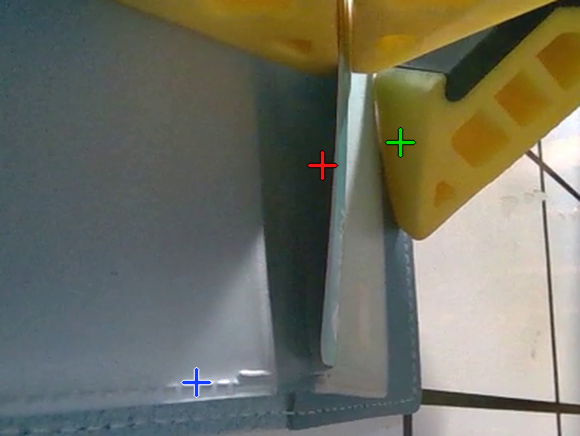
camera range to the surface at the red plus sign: 11 cm.
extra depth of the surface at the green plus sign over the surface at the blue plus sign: 4 cm.
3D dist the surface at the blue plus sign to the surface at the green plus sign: 7 cm.
